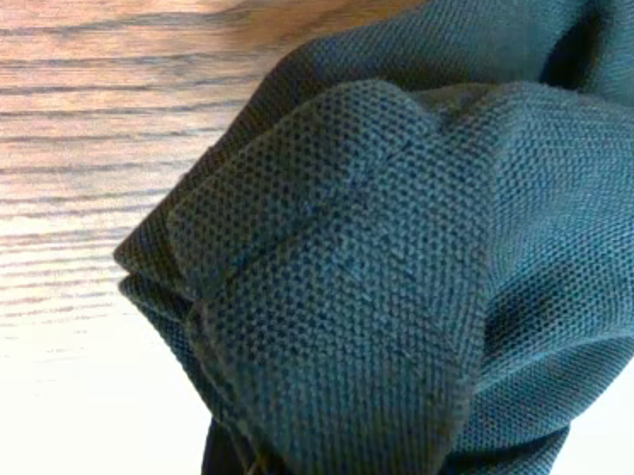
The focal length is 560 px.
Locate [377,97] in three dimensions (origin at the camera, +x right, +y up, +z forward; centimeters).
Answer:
(0.9, 2.1, 8.1)

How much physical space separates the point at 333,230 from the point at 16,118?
10.8cm

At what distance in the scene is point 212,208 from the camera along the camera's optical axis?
8.1 centimetres

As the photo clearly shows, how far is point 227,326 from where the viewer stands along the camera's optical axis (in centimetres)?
7.6

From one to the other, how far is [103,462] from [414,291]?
19.4 cm

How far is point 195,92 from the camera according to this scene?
14.5 centimetres

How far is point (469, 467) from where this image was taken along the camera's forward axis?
4.68 inches

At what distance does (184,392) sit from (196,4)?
0.442 feet

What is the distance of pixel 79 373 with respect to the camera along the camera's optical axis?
0.196 metres

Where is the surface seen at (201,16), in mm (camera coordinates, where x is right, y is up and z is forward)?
(-27, 53, 134)

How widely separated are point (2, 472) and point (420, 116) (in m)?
0.223

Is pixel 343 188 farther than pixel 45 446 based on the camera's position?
No

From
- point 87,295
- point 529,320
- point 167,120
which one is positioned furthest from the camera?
point 87,295

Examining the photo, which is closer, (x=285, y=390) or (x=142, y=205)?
(x=285, y=390)

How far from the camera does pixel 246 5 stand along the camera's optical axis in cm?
13.3

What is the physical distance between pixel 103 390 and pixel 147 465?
4.6 centimetres

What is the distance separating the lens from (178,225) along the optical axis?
0.272 feet

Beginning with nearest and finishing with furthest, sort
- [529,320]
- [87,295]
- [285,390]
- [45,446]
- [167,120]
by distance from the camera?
[285,390] → [529,320] → [167,120] → [87,295] → [45,446]

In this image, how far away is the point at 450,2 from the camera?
0.416ft

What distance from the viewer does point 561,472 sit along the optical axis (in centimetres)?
26.0

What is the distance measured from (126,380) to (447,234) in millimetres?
156

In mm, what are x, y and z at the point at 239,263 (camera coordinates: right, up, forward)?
(-11, -4, 78)

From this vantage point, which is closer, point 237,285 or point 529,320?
point 237,285
